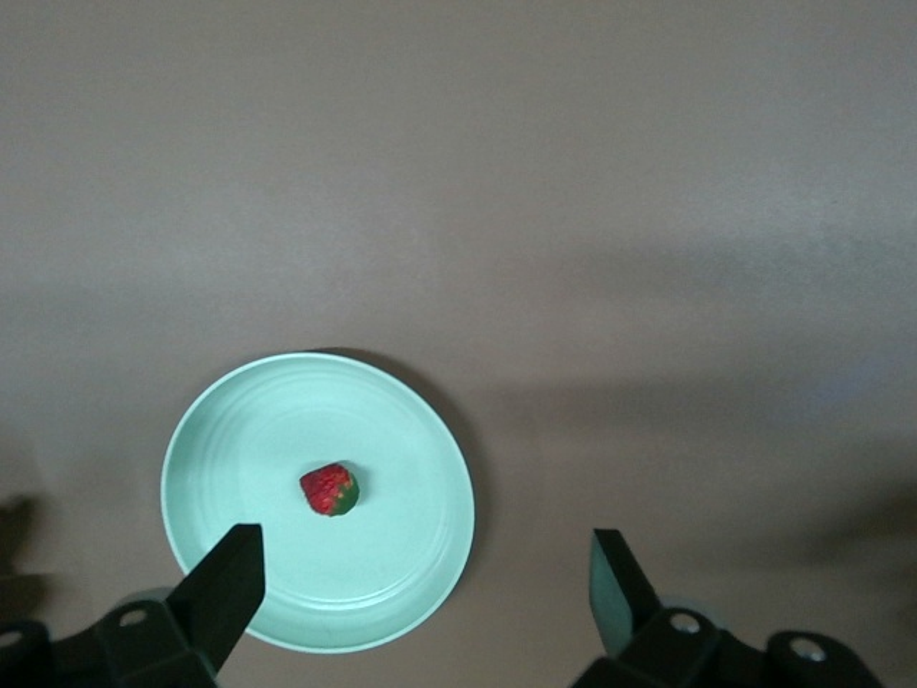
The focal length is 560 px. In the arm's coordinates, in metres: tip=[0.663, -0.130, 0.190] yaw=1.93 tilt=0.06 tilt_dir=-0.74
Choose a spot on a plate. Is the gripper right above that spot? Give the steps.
Plate: pixel (229, 429)
Where the gripper would land: (462, 413)
Error right in the image ≈ -0.151 m
Error up in the image ≈ -0.009 m
Image right, in the arm's axes = (cos(yaw), sin(yaw)) = (cos(1.93), sin(1.93)) = (-0.352, 0.936)
Image up, in the arm's axes = (-sin(yaw), cos(yaw)) = (-0.936, -0.352)
Move = error right × image right + error up × image up = -0.151 × (-0.352, 0.936) + (-0.009) × (-0.936, -0.352) = (0.062, -0.138) m
New position = tip + move = (0.663, -0.130) + (0.062, -0.138) = (0.725, -0.268) m
Length of the move = √(0.062² + (-0.138)²) = 0.151 m
Lined up (within 0.02 m)? 0.151 ≥ 0.02, so no
